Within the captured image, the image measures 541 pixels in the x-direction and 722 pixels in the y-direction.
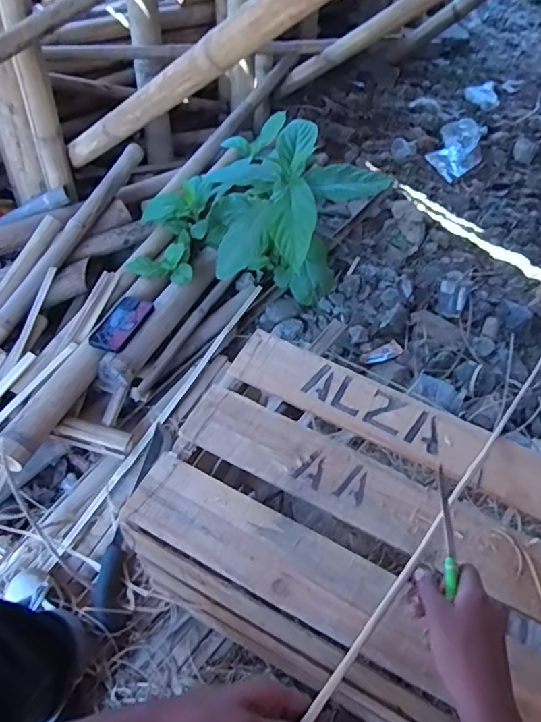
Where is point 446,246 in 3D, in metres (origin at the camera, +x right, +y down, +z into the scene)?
(0.555, -0.360, 1.620)

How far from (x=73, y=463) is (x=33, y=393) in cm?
18.2

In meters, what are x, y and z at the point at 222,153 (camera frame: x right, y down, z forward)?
(-0.146, -0.635, 1.578)

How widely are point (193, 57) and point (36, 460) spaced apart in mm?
820

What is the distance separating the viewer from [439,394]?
123.4 cm

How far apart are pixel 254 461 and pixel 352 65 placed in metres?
2.36

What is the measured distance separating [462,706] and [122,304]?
99.4 centimetres

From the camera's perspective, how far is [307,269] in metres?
1.28

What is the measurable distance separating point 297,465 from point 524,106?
2.34 m

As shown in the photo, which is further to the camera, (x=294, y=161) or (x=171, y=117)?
(x=171, y=117)

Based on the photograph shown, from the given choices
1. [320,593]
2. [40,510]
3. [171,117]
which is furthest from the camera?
[171,117]

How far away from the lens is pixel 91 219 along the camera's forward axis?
1.31 meters

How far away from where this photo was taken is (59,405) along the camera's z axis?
100.8 cm

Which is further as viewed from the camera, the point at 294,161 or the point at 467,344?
the point at 467,344

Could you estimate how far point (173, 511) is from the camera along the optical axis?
621 mm

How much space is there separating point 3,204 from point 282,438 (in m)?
1.23

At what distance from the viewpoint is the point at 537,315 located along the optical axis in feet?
4.69

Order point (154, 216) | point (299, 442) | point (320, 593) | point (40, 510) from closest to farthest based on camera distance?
point (320, 593)
point (299, 442)
point (40, 510)
point (154, 216)

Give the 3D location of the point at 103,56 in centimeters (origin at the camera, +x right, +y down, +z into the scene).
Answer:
(-48.0, -87.6, 148.2)

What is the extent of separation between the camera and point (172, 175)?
1529mm

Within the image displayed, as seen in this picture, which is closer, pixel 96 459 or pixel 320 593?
pixel 320 593

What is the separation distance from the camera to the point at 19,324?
113.8 centimetres

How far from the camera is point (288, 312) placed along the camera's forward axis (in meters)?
1.39
